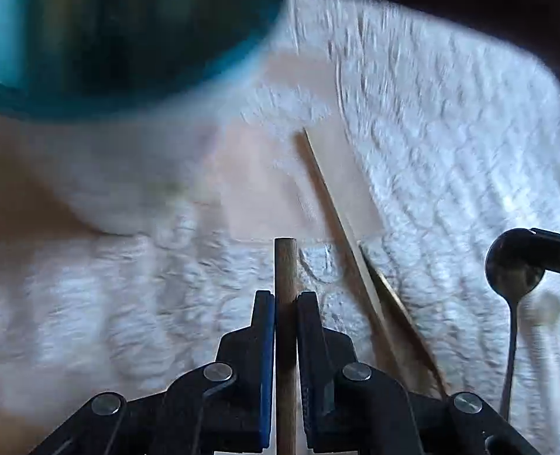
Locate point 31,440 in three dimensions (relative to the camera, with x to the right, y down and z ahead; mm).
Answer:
(-109, 94, 109)

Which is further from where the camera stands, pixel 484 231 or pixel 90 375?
pixel 484 231

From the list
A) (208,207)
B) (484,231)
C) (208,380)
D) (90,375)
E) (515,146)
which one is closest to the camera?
(208,380)

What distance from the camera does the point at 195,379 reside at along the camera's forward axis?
79 mm

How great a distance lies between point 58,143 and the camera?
78 millimetres

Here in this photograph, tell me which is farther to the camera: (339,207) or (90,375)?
(339,207)

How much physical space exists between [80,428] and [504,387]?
0.808 ft

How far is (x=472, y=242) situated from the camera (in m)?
0.229

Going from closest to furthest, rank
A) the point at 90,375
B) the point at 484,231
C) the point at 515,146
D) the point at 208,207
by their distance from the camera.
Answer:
1. the point at 90,375
2. the point at 208,207
3. the point at 484,231
4. the point at 515,146

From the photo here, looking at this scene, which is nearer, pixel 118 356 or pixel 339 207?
pixel 118 356

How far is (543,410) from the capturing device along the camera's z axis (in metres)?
0.200

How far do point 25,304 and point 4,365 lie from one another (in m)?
0.031

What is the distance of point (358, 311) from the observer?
0.184 metres

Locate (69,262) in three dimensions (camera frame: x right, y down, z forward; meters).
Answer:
(-0.100, 0.017, 0.151)

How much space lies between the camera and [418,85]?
0.840ft

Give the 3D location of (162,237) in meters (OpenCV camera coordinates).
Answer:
(-0.058, 0.005, 0.172)

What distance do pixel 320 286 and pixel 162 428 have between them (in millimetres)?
130

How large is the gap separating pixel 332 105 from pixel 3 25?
200 mm

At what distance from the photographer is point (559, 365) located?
0.218m

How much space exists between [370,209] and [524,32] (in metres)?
0.906

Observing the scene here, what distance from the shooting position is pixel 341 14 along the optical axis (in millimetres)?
229

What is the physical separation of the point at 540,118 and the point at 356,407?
0.405 m

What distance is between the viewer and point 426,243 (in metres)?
0.216
